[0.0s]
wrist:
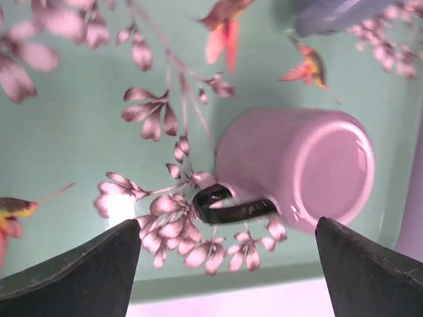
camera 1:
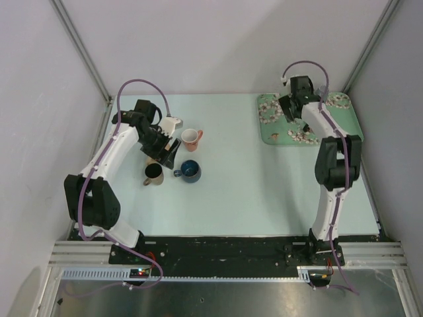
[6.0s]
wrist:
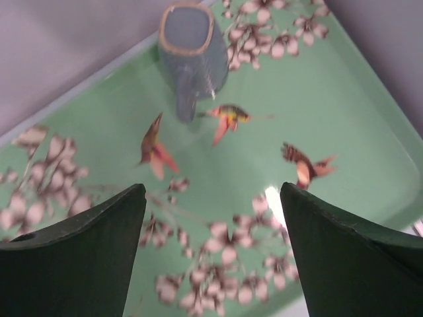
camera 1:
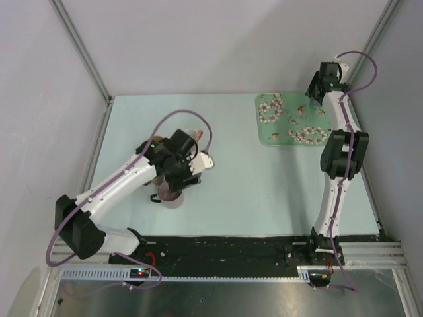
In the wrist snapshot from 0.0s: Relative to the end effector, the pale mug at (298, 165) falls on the right.
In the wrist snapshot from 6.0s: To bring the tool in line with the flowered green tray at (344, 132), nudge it right.
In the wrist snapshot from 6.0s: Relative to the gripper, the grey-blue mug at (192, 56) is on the left.
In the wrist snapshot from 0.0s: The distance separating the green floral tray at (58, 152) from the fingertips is 133 millimeters.
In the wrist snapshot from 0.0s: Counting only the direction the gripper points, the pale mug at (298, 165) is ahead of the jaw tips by 50 millimeters.
